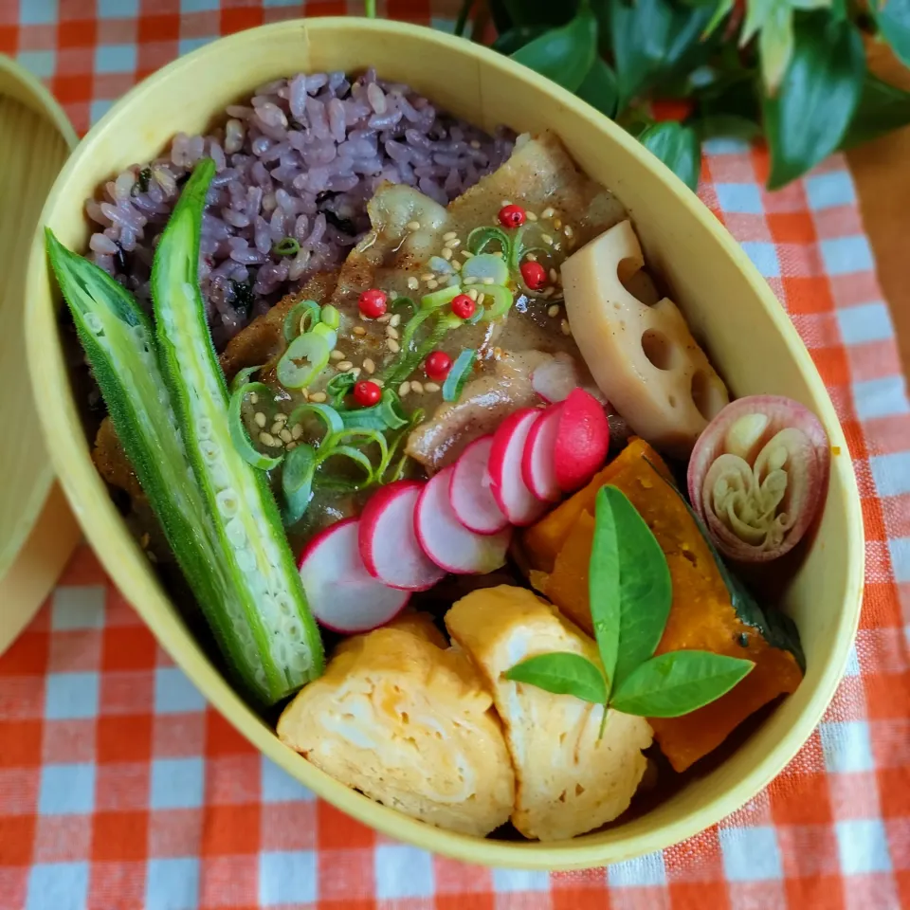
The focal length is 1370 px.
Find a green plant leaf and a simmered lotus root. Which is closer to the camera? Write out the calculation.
Green plant leaf: at (605, 584), depth ~ 22.9 cm
Simmered lotus root: at (638, 346), depth ~ 26.2 cm
Comparison: 22.9 < 26.2
Closer: green plant leaf
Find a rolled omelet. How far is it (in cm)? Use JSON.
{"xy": [548, 719], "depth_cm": 23.3}
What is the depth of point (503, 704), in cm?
23.2
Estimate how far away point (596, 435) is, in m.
0.25
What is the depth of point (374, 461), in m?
0.26
